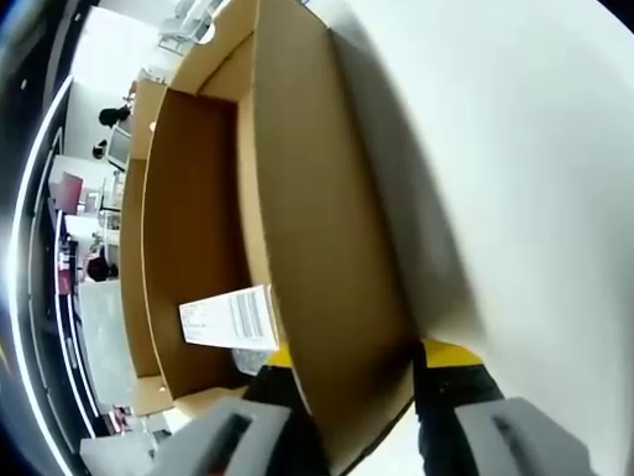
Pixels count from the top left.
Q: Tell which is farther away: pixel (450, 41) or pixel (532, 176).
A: pixel (450, 41)
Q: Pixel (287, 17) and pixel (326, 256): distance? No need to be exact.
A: 15 cm
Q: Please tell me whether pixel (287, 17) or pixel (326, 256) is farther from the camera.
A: pixel (287, 17)
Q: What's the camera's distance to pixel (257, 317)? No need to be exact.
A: 11 cm
